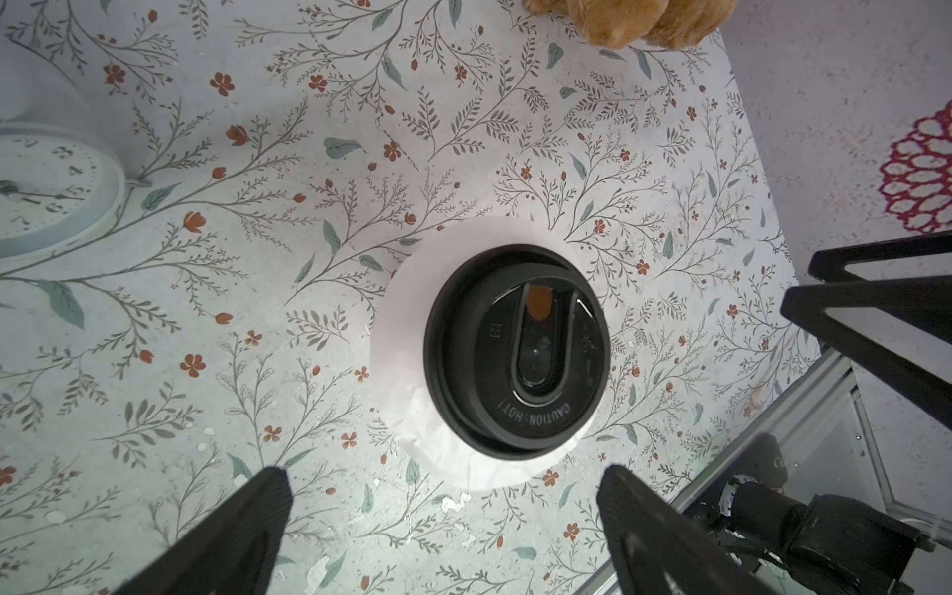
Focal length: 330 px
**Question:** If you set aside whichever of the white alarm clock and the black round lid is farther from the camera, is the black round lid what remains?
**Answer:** Yes.

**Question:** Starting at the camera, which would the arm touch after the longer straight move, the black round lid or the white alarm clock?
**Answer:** The white alarm clock.

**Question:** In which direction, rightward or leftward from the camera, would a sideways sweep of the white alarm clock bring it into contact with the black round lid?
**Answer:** Rightward.

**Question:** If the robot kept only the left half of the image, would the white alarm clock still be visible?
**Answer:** Yes.

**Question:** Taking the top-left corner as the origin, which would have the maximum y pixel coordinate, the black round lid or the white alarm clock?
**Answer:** The black round lid.

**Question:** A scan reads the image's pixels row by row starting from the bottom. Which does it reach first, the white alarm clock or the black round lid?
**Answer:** The black round lid.

